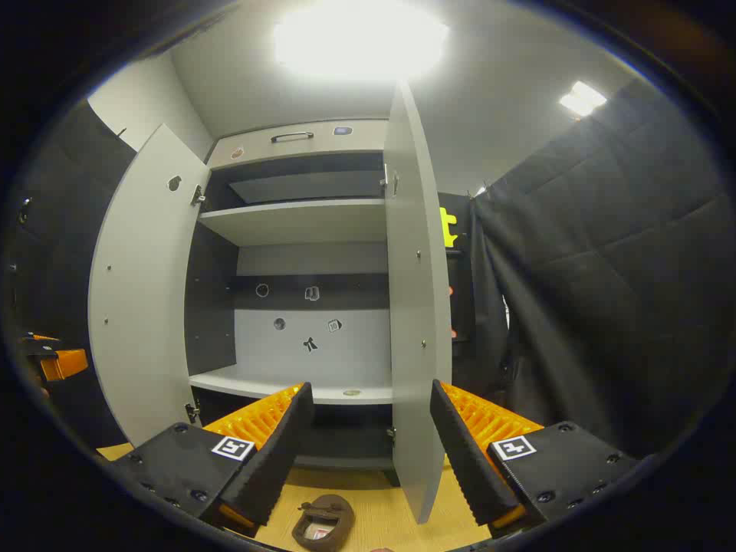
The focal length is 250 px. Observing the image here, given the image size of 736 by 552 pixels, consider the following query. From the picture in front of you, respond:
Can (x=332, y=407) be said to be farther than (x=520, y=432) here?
Yes

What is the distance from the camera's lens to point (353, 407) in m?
0.663

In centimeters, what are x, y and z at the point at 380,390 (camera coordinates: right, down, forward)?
(2.7, 28.4, 48.2)

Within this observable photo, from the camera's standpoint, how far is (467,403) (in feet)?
0.354

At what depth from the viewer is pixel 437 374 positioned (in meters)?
0.190

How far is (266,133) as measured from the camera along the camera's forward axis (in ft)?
1.871

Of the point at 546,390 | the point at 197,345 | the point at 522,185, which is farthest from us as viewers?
the point at 522,185

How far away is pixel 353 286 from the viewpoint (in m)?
0.789

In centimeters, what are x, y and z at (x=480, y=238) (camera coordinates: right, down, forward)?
(62.7, -23.9, 125.6)

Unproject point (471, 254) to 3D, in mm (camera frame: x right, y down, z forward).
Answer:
(562, -132, 1238)

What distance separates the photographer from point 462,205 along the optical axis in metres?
1.363

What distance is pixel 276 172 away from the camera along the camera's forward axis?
62.6 centimetres

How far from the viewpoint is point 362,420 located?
0.613 metres

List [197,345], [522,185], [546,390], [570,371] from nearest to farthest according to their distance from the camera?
[197,345] < [570,371] < [546,390] < [522,185]

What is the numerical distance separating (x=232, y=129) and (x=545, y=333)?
1.412 meters

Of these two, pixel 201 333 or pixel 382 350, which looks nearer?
pixel 201 333

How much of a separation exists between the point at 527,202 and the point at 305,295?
3.519 feet

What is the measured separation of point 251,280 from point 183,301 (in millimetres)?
326

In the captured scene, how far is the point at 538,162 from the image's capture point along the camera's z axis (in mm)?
833

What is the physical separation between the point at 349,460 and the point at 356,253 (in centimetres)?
69.1

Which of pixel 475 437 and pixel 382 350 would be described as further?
pixel 382 350

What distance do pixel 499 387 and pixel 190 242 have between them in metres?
1.413

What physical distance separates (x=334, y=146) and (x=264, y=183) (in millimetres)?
274
